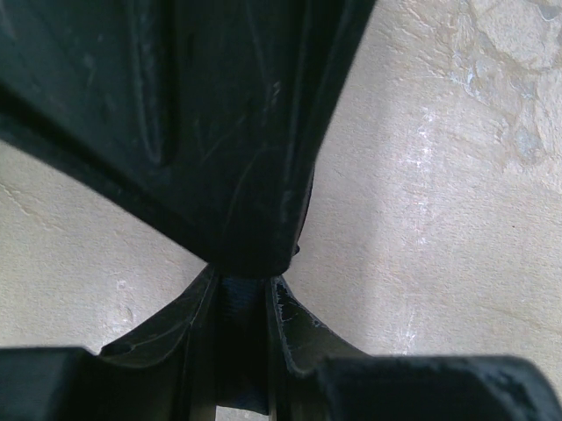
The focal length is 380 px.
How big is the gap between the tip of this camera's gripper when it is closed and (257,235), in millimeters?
80

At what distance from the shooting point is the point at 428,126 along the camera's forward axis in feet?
0.52

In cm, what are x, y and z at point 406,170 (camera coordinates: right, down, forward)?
(5.1, -1.6, 15.7)

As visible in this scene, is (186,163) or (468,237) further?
(468,237)

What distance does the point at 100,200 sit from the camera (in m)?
0.15

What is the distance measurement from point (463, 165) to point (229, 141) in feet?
0.42

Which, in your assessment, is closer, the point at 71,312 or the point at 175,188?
the point at 175,188

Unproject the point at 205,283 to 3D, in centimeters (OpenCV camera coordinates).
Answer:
(-2.4, 2.3, 12.0)

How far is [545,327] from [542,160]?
0.223 feet

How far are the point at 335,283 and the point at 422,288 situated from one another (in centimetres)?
3.6

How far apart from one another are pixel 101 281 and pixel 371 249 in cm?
11.3

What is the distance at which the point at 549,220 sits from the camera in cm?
15.8

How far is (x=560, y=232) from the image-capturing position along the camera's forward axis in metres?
0.16

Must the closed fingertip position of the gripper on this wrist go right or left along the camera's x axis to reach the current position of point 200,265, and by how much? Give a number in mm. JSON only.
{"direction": "left", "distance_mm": 19}

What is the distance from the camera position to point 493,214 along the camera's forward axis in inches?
6.20

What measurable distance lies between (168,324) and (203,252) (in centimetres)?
2.9

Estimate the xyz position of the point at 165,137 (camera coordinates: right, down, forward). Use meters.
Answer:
(-0.017, -0.011, 0.055)

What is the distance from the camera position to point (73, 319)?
0.15 meters

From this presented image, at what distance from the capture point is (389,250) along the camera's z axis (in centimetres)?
15.7

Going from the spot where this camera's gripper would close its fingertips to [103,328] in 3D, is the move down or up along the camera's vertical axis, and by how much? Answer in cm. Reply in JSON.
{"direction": "down", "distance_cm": 2.5}

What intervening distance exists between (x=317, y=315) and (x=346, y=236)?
34 mm

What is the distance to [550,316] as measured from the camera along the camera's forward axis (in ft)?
0.52

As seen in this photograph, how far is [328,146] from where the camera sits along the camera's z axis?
156 mm

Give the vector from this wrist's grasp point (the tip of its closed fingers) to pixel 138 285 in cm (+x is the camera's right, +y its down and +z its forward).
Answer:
(-4.5, 0.6, 0.7)

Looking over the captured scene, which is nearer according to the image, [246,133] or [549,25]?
[246,133]
